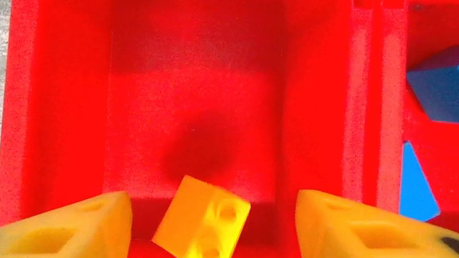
Q: left/right + up/down from the tool axis to the yellow brick seen at 201,226
A: 4 millimetres left and 29 millimetres down.
Q: How much does the wrist need to advance for the fingertips to be even with the yellow brick seen at 201,226?
A: 19 millimetres.
